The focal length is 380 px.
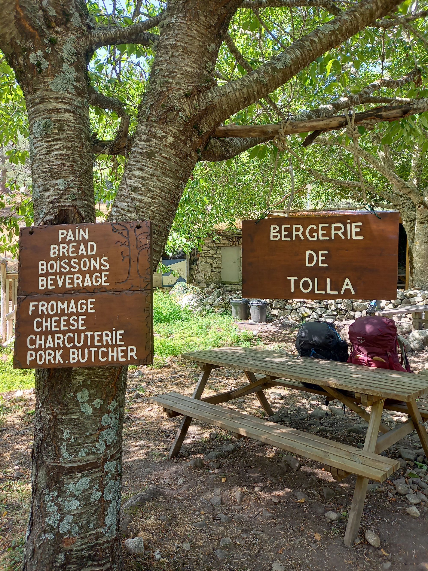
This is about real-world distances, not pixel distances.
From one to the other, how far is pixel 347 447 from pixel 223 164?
687cm

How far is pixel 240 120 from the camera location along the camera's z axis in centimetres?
367

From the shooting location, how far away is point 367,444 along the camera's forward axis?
8.57 ft

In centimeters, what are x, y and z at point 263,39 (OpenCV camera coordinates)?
(70, -347, 532)

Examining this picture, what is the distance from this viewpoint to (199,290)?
12.5 metres

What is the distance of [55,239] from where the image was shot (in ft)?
5.24

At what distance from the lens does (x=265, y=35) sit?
4.82m

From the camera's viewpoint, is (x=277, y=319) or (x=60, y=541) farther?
(x=277, y=319)

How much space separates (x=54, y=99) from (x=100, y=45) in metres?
0.72

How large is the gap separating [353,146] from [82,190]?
160 cm

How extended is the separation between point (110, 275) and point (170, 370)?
4.64 meters

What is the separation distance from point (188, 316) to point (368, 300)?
5.06 m

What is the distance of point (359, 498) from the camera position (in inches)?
92.5

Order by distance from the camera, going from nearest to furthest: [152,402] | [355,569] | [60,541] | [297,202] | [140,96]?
[60,541]
[355,569]
[152,402]
[140,96]
[297,202]

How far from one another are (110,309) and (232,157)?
5.10 ft

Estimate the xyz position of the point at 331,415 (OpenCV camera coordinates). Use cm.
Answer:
(132, 146, 422)

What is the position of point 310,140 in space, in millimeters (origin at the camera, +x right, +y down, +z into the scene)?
(629, -944, 2447)

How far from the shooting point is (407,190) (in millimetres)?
9805

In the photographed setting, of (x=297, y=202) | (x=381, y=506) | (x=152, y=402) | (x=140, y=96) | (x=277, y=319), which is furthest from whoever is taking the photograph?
(x=297, y=202)

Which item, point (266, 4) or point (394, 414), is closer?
point (266, 4)

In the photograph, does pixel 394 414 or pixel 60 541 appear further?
pixel 394 414

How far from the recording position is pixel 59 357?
1.56m

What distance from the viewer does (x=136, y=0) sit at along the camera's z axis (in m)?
4.07
